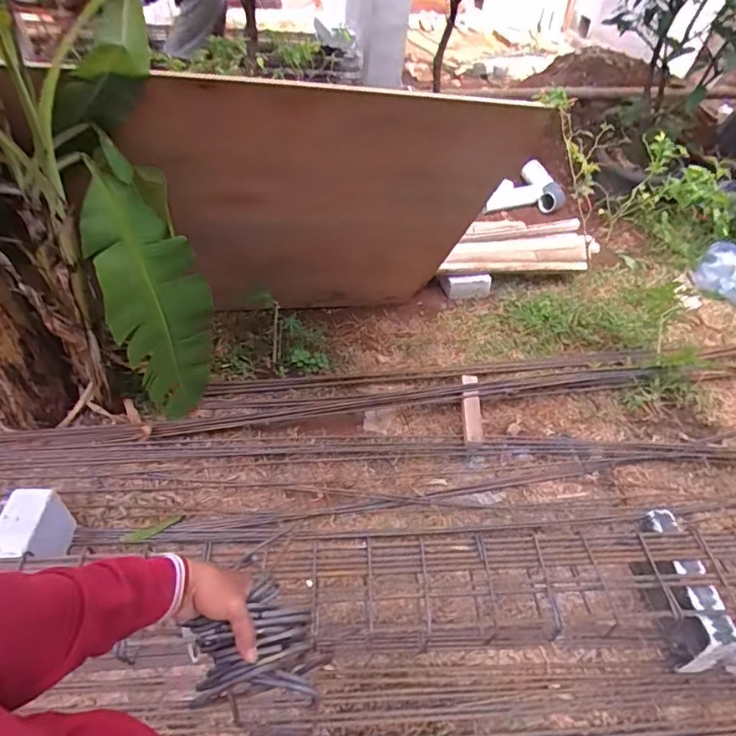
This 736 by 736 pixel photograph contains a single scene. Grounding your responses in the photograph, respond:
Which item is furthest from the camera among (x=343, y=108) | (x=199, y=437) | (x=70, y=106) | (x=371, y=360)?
(x=371, y=360)

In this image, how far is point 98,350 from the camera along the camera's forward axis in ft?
4.969

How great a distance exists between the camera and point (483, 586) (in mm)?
1311

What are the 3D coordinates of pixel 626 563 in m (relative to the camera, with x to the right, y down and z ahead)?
(0.672, 0.507, 1.345)

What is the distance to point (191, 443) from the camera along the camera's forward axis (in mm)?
1704

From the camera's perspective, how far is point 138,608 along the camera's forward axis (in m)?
0.501

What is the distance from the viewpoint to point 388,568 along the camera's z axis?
4.262 ft

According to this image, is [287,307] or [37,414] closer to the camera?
[37,414]

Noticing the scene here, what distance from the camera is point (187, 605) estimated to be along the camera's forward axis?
0.565 meters

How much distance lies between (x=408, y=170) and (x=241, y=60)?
147.6 cm

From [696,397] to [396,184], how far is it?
4.698ft

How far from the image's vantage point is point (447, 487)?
5.763ft

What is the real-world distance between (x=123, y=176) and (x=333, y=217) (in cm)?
63.4

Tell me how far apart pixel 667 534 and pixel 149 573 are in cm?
137.7

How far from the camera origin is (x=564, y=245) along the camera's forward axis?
2.468m

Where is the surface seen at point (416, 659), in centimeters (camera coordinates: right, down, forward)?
(12.7, 76.8, 136.4)

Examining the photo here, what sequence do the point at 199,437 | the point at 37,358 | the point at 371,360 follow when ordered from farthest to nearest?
the point at 371,360 → the point at 199,437 → the point at 37,358

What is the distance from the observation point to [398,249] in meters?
1.928

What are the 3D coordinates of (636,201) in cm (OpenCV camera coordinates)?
(94.9, -59.1, 183.4)

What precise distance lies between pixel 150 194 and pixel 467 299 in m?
1.592

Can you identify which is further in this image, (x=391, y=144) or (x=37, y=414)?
(x=37, y=414)

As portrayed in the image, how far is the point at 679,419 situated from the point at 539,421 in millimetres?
534

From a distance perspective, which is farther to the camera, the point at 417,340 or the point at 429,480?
the point at 417,340
